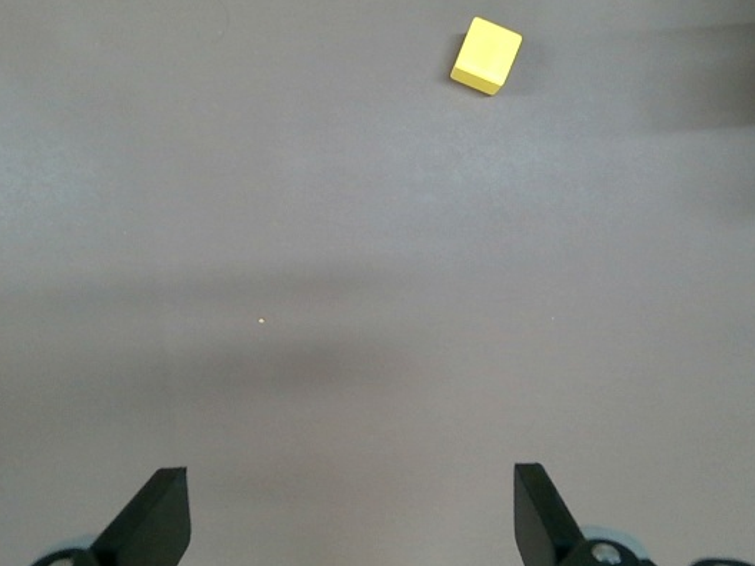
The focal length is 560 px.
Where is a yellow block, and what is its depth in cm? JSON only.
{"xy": [491, 46], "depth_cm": 51.8}
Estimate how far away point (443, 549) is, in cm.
62.5
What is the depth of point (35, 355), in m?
0.609
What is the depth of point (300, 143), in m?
0.575
